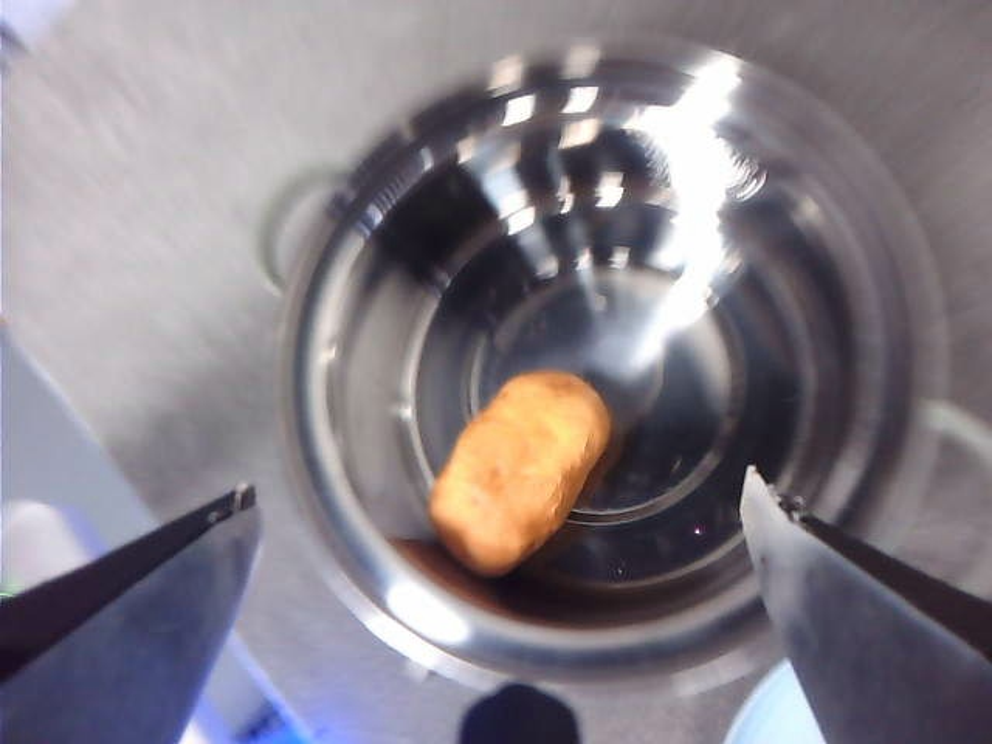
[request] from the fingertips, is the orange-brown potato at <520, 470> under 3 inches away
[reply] no
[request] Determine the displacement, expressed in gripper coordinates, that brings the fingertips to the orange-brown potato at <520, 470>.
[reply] 0.2 inches to the right; 2.6 inches down; 5.1 inches forward
